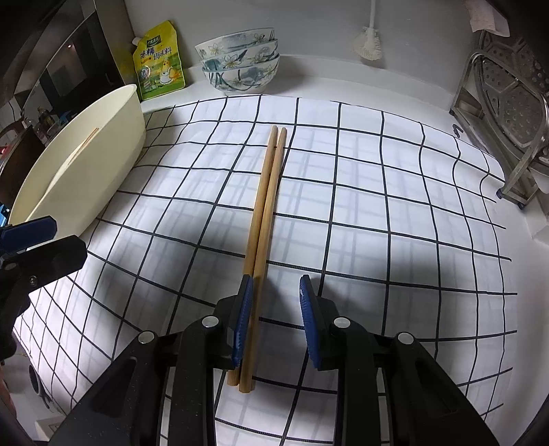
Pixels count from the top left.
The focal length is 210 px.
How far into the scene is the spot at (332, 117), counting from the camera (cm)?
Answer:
Roughly 19.4cm.
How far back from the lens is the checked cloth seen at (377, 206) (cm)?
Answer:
Maybe 15.8cm.
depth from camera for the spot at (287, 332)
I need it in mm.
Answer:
It's 120mm away.
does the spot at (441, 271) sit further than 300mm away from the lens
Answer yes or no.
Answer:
No.
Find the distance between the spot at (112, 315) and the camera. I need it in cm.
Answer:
That's 12.7cm.
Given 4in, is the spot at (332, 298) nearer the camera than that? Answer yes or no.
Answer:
No.
